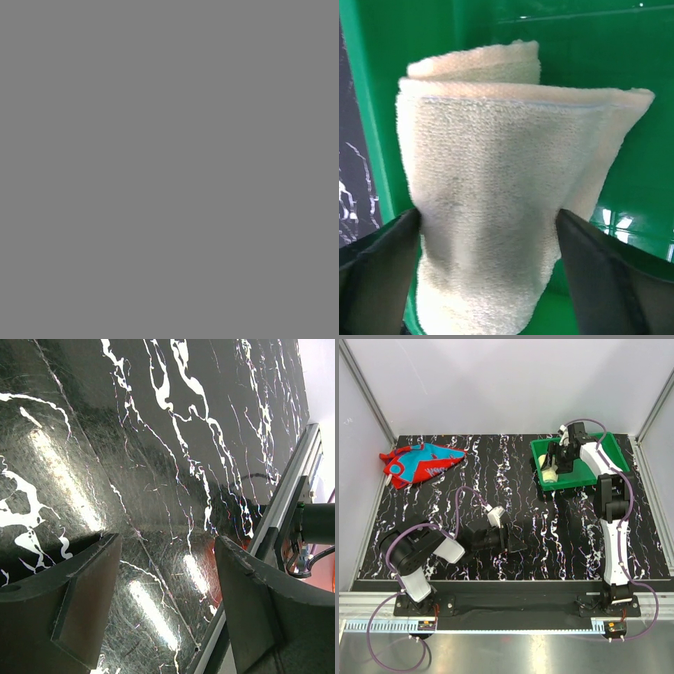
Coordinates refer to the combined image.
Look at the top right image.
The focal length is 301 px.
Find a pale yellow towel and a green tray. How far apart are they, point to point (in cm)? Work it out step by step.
Pale yellow towel: pixel (488, 188), depth ≈ 11.7 cm
Green tray: pixel (671, 142), depth ≈ 13.1 cm
Difference across the image ≈ 8.3 cm
Depth difference = 13.1 - 11.7 = 1.4 cm
Total distance = sqrt(difference across the image^2 + depth difference^2) = sqrt(8.3^2 + 1.4^2) = 8.4 cm
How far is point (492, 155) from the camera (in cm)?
11.2
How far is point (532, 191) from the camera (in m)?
0.121
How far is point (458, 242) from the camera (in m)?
0.128
